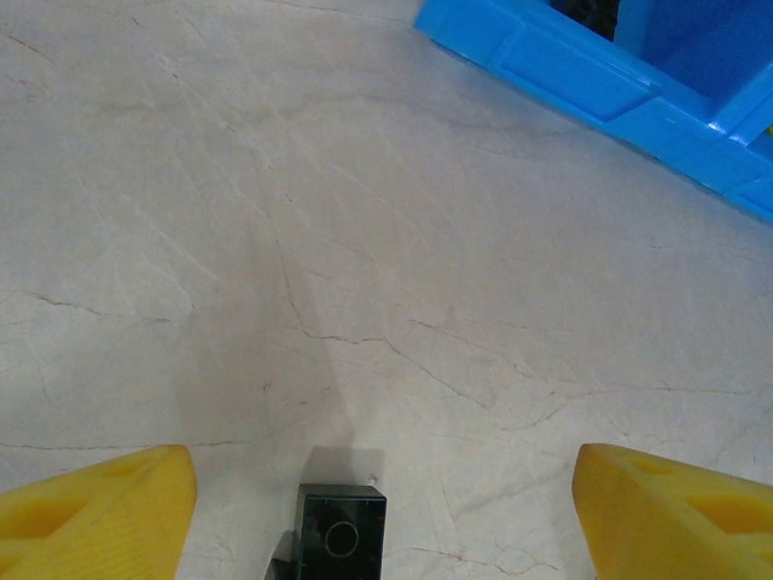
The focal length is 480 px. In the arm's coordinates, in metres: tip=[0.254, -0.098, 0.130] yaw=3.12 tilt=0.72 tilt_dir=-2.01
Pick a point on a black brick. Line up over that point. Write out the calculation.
Black brick: at (342, 533)
Going straight down, the gripper lands at: (291, 425)
Error right in the image ≈ 0.017 m
Error up in the image ≈ -0.039 m
Image right, in the arm's axes = (cos(yaw), sin(yaw)) = (cos(3.12), sin(3.12)) = (-1.000, 0.022)
Image up, in the arm's axes = (-sin(yaw), cos(yaw)) = (-0.022, -1.000)
Move = error right · image right + error up · image up = 0.017 · (-1.000, 0.022) + (-0.039) · (-0.022, -1.000) = (-0.016, 0.039) m
New position = tip + move = (0.254, -0.098) + (-0.016, 0.039) = (0.238, -0.059) m
Distance to move = √((-0.016)² + 0.039²) = 0.042 m
Already lined up (within 0.02 m)? 0.042 ≥ 0.02, so no
